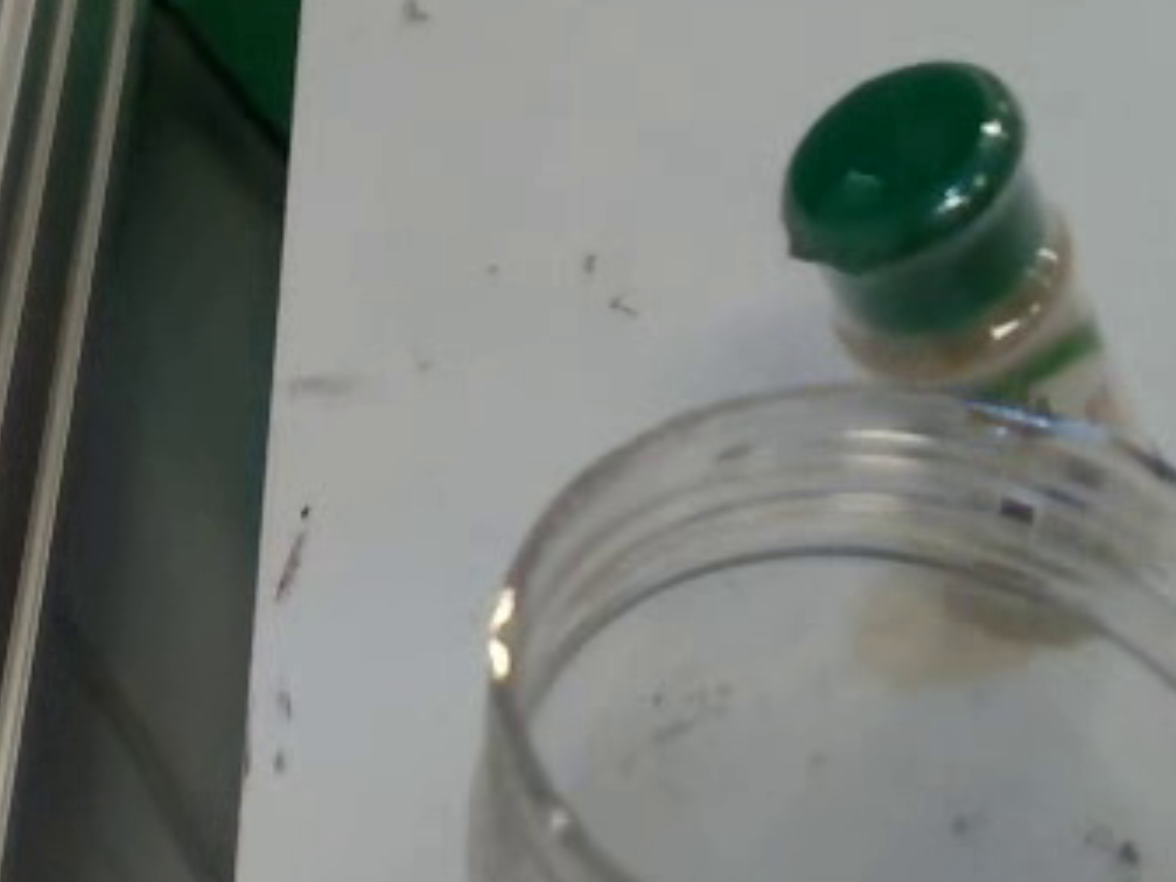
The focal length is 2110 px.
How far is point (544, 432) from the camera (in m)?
0.483
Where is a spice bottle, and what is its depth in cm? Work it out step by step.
Position in the image: (922, 215)
Edges: (838, 313), (1065, 228)
Apparent size = sqrt((1065 - 838)**2 + (313 - 228)**2) = 242 px
Actual size ~ 3.8 cm
Distance from the camera = focal length * actual size / apparent size = 2110 * 3.8 / 242 = 33.1 cm
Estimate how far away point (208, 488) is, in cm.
93.4
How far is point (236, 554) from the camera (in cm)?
93.8
